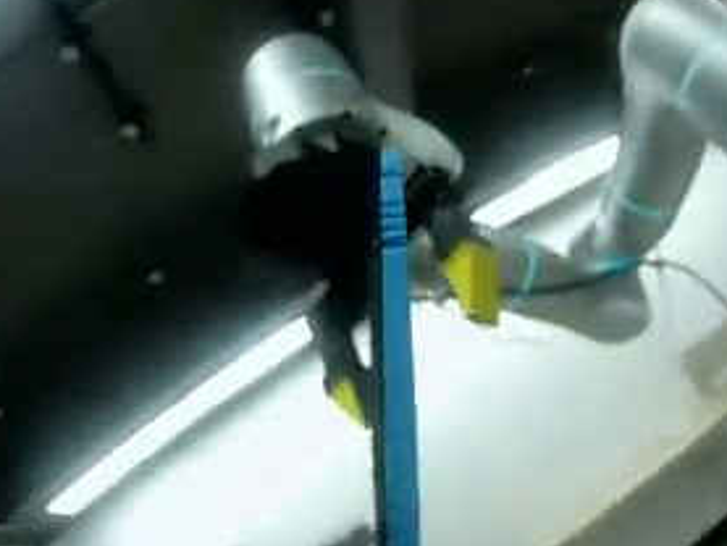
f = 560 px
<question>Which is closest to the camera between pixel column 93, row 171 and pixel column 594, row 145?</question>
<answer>pixel column 93, row 171</answer>
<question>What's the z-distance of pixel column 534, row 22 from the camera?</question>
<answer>3.25 meters</answer>
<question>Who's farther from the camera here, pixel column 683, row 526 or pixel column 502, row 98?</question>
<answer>pixel column 502, row 98</answer>
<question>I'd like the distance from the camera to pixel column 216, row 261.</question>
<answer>3.47 meters</answer>
